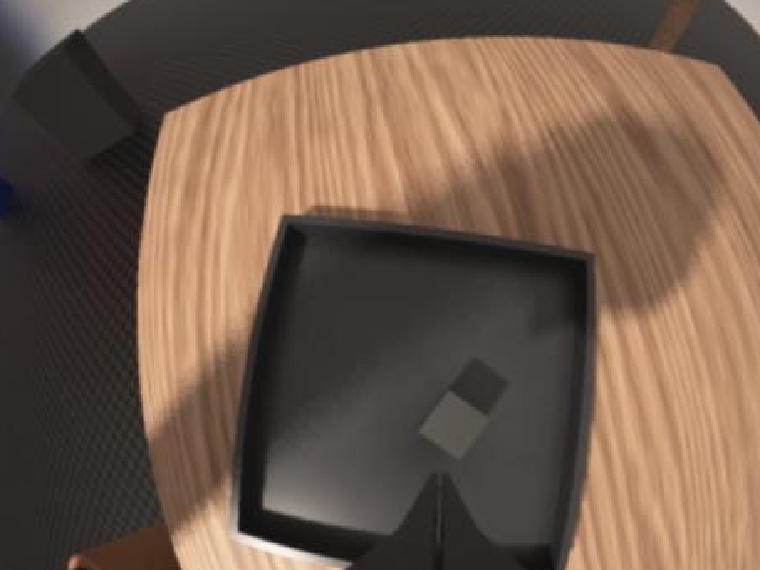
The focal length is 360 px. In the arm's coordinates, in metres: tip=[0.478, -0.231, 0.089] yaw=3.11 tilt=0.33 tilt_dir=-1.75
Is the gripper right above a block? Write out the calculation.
Block: pixel (453, 424)
Spot straight below the gripper: (432, 448)
Offset right in the image ≈ 0.011 m
Offset up in the image ≈ 0.017 m
Image right, in the arm's axes = (cos(yaw), sin(yaw)) = (cos(3.11), sin(3.11)) = (-1.000, 0.032)
Image up, in the arm's axes = (-sin(yaw), cos(yaw)) = (-0.032, -1.000)
Move = offset right × image right + offset up × image up = 0.011 × (-1.000, 0.032) + 0.017 × (-0.032, -1.000) = (-0.012, -0.017) m
Target = tip + move = (0.478, -0.231) + (-0.012, -0.017) = (0.466, -0.248) m
Length of the move = √((-0.012)² + (-0.017)²) = 0.021 m
Lined up (within 0.02 m)? 0.021 ≥ 0.02, so no
